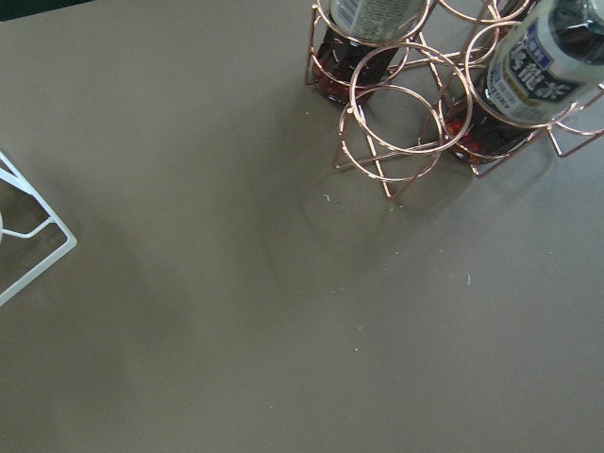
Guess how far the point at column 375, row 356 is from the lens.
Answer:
37.7cm
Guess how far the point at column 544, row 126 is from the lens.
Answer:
31.9cm
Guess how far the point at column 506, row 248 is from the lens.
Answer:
40.6cm
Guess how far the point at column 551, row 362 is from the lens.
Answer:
38.5cm
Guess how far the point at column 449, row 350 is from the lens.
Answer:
38.2cm
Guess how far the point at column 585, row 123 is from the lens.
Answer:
44.2cm
